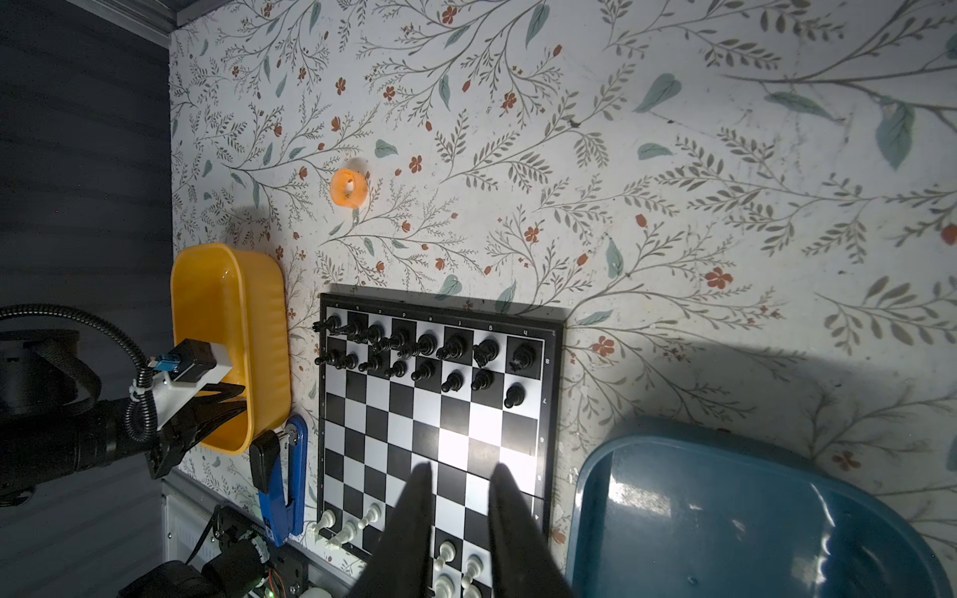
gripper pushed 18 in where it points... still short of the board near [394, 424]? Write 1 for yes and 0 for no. 0
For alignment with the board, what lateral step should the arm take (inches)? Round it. left by 3
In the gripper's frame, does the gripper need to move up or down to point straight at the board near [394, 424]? down
